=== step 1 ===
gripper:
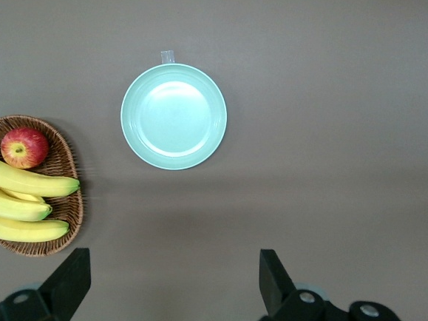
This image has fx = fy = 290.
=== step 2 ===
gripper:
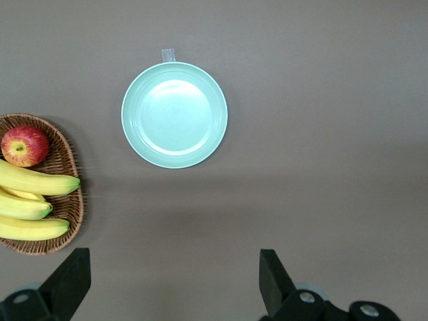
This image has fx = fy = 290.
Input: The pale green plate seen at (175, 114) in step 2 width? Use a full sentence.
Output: The span of the pale green plate seen at (175, 114) in step 2 from edge to edge is 199 mm.
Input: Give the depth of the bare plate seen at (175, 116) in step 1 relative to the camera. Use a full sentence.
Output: The bare plate seen at (175, 116) in step 1 appears at a camera distance of 552 mm.
